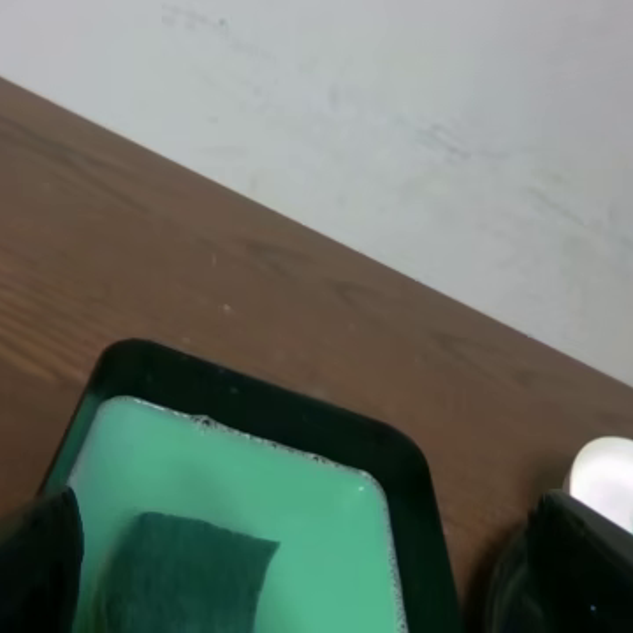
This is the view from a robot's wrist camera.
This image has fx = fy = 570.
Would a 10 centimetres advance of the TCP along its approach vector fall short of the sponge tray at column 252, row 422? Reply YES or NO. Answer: YES
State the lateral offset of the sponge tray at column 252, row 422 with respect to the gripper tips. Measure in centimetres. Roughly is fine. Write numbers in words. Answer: Left: three centimetres
